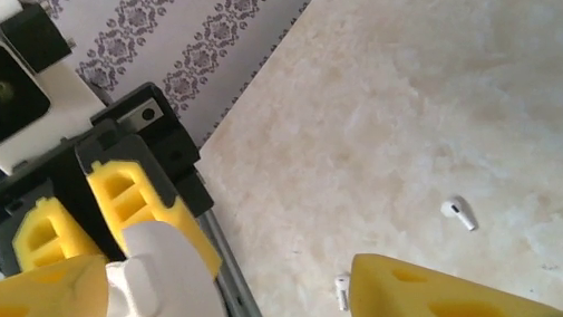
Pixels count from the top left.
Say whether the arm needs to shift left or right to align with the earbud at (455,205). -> right
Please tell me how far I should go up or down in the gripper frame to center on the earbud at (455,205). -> 164 mm down
